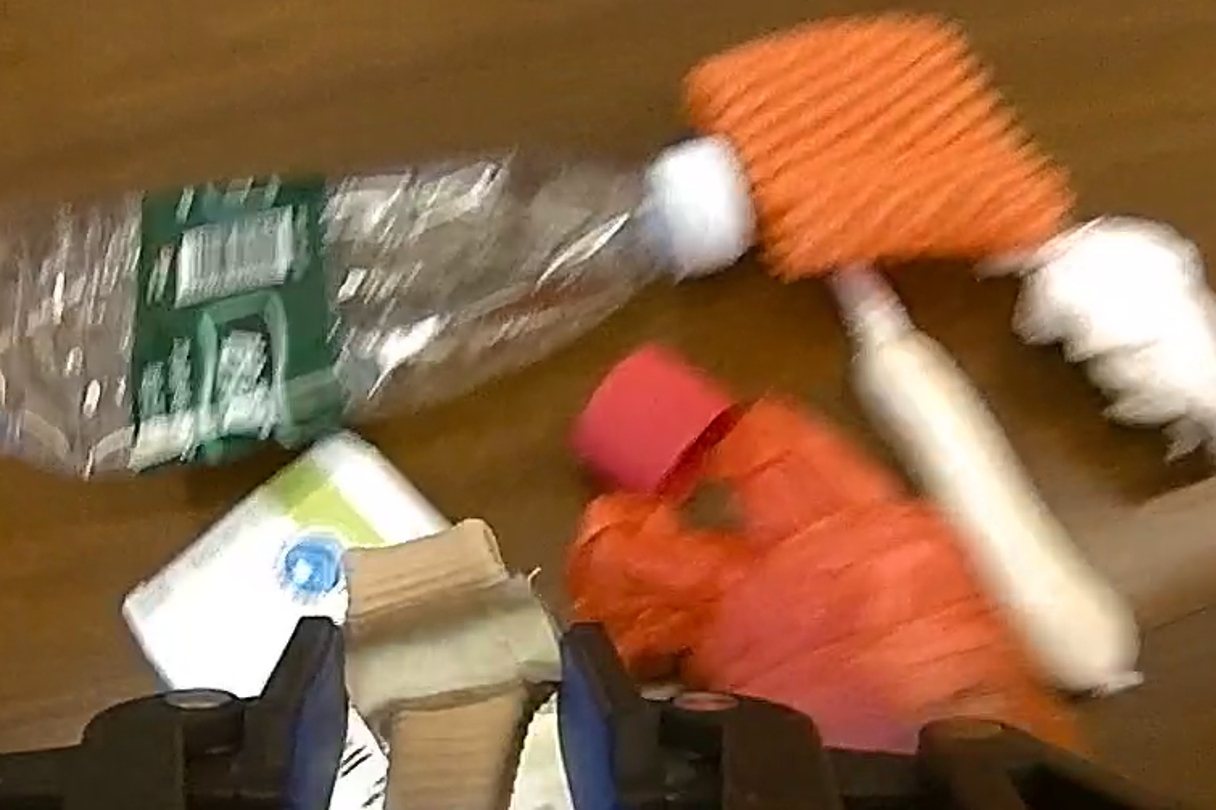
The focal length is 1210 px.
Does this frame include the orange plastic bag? yes
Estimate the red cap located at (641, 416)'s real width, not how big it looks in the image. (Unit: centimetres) about 3.4 cm
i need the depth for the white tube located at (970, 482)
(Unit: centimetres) about 28.1 cm
